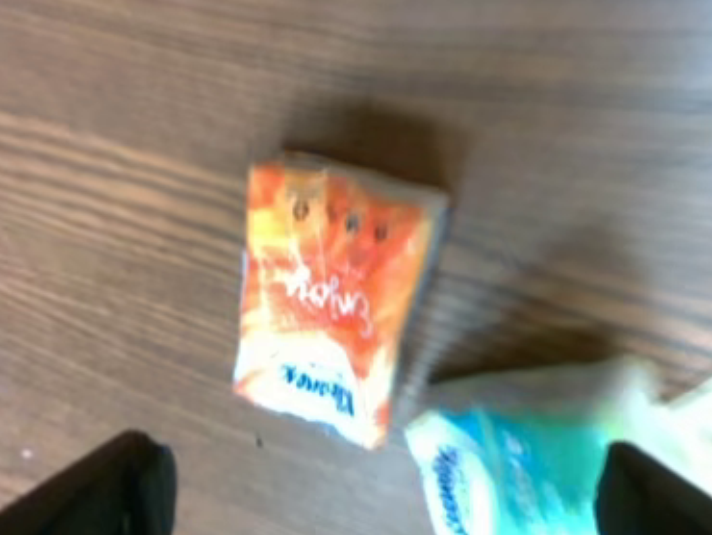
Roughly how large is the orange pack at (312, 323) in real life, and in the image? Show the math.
Physical size ~ 7.6 cm
Opposite edges: (289, 412), (353, 168)
Size in pixels = sqrt((353 - 289)**2 + (412 - 168)**2) = 252 px
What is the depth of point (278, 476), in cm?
23.5
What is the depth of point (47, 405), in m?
0.261
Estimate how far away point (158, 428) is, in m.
0.245
